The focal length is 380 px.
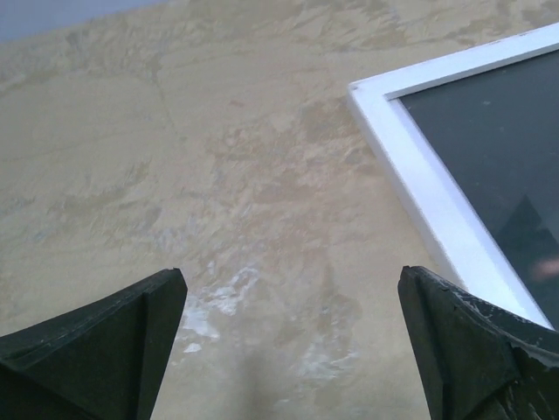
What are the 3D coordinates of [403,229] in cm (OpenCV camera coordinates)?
(7.4, 1.2, 22.0)

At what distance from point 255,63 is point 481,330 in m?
0.296

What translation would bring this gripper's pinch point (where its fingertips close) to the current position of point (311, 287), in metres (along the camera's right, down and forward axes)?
(0.012, 0.017, 0.061)

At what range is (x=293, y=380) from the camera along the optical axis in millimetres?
185

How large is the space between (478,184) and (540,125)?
0.228 feet

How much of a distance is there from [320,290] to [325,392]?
2.04 inches

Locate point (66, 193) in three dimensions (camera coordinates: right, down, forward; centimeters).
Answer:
(-14.9, -1.1, 27.7)

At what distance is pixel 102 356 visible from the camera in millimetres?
95

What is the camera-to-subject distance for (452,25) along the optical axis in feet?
1.037

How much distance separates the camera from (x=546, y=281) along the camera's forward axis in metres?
0.179

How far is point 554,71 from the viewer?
25.9cm

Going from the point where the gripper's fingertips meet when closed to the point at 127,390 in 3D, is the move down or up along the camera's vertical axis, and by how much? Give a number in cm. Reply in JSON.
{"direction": "down", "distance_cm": 2.4}

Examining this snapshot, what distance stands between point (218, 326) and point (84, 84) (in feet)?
0.861

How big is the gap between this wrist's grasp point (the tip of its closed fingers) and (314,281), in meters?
0.066

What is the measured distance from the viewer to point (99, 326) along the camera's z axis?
0.307 feet

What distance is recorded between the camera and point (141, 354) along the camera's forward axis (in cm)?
11.5

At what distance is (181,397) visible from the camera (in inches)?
7.47

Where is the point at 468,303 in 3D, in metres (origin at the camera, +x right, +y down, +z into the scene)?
(0.052, 0.026, 0.099)

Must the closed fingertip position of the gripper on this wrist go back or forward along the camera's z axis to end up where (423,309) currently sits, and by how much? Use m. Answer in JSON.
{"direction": "back", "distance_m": 0.020}

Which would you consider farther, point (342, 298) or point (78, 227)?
point (78, 227)

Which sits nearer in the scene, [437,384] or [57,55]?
[437,384]

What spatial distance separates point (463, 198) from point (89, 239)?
23.6cm

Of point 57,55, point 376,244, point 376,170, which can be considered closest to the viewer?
point 376,244

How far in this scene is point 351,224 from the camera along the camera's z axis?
0.745 feet

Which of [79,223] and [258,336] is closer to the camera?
[258,336]

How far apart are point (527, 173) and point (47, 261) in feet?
0.997

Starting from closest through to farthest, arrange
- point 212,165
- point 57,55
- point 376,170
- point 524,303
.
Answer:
point 524,303, point 376,170, point 212,165, point 57,55
